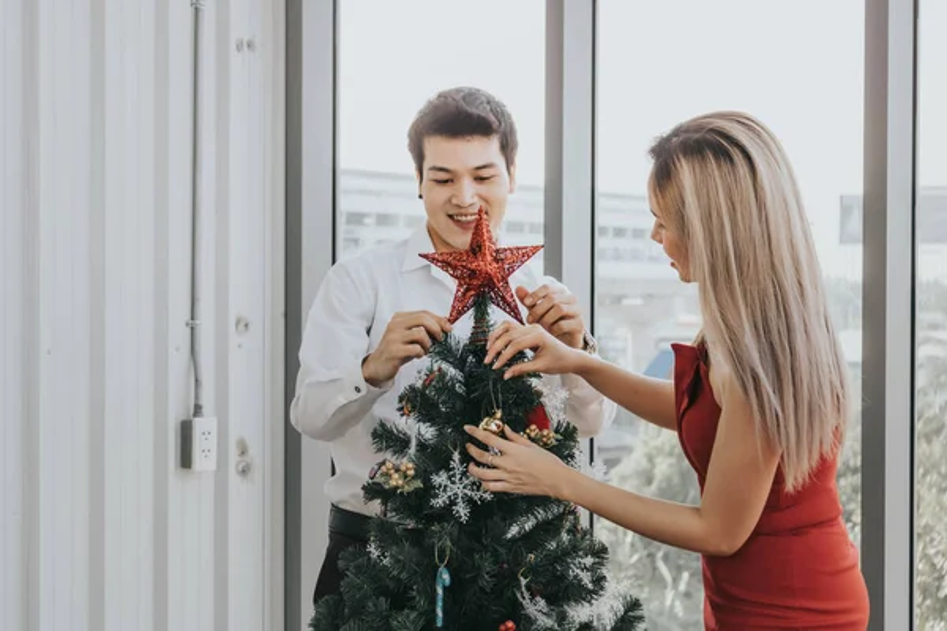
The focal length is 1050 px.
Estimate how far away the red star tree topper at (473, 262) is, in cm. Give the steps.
Opposite edges: (419, 253), (537, 253)
True span ≈ 18.7 cm
Span in the image = 537 - 419 = 118 px
Depth = focal length * true span / span in the image = 1050 * 18.7 / 118 = 166.4 cm
